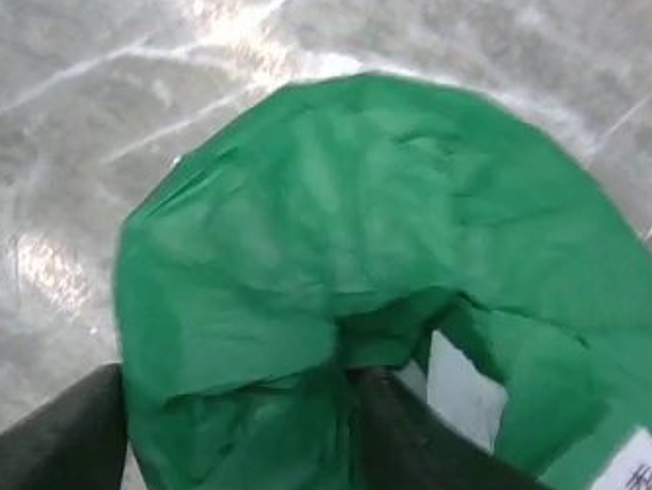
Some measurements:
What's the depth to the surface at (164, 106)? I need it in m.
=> 0.252 m from the camera.
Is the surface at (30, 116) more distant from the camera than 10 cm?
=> Yes
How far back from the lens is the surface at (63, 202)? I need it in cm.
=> It's about 25.1 cm away.
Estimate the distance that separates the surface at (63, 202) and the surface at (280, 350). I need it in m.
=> roughly 0.146 m
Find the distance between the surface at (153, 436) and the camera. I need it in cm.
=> Estimated at 13.6 cm.
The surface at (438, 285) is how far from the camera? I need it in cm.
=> I'd say 13.9 cm.
